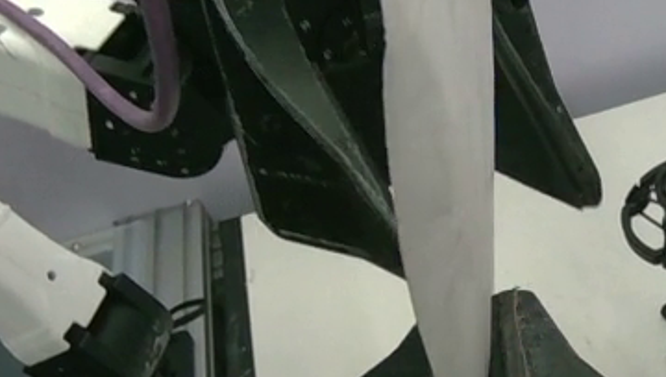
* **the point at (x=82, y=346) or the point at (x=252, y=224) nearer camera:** point at (x=82, y=346)
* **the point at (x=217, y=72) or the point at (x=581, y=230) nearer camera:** point at (x=217, y=72)
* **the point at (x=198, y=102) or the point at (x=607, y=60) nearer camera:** point at (x=198, y=102)
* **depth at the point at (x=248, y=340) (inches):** 29
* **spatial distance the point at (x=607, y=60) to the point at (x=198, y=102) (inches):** 24
